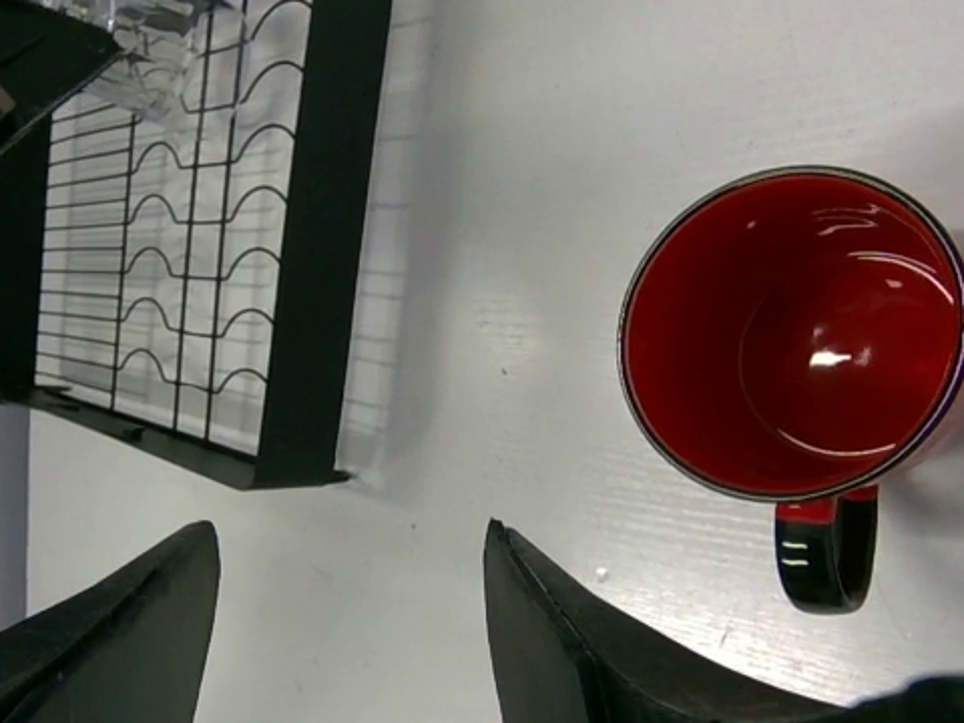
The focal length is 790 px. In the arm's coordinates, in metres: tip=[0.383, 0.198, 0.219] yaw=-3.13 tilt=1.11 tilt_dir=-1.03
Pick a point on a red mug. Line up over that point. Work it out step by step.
Red mug: at (808, 338)
Where the gripper would land: (756, 500)
Offset right in the image ≈ 0.021 m
Offset up in the image ≈ 0.058 m
Image right, in the arm's axes = (cos(yaw), sin(yaw)) = (cos(-3.13), sin(-3.13)) = (-1.000, -0.012)
Image up, in the arm's axes = (-sin(yaw), cos(yaw)) = (0.012, -1.000)
Move = offset right · image right + offset up · image up = 0.021 · (-1.000, -0.012) + 0.058 · (0.012, -1.000) = (-0.020, -0.058) m
Goal = tip + move = (0.383, 0.198) + (-0.020, -0.058) = (0.363, 0.140) m
Length of the move = √((-0.020)² + (-0.058)²) = 0.061 m
Lined up before moving (within 0.02 m)? 0.061 ≥ 0.02, so no
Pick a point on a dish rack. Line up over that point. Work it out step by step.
Dish rack: at (173, 260)
Where the gripper would land: (756, 500)
Offset right in the image ≈ -0.367 m
Offset up in the image ≈ 0.148 m
Image right, in the arm's axes = (cos(yaw), sin(yaw)) = (cos(-3.13), sin(-3.13)) = (-1.000, -0.012)
Image up, in the arm's axes = (-sin(yaw), cos(yaw)) = (0.012, -1.000)
Move = offset right · image right + offset up · image up = -0.367 · (-1.000, -0.012) + 0.148 · (0.012, -1.000) = (0.369, -0.144) m
Goal = tip + move = (0.383, 0.198) + (0.369, -0.144) = (0.752, 0.054) m
Length of the move = √(0.369² + (-0.144)²) = 0.396 m
Lined up before moving (within 0.02 m)? 0.396 ≥ 0.02, so no
